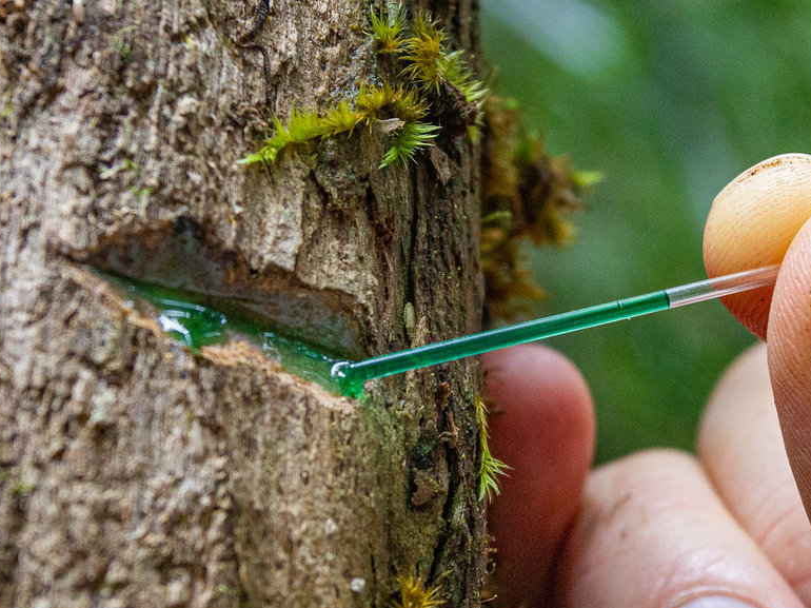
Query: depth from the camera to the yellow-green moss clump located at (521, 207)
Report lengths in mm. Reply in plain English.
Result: I'd say 115 millimetres.
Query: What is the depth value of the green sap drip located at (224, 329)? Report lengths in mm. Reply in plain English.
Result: It's roughly 68 millimetres from the lens.
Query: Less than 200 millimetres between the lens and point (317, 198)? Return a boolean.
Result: true
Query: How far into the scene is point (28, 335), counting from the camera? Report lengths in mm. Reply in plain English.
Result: Around 63 millimetres.
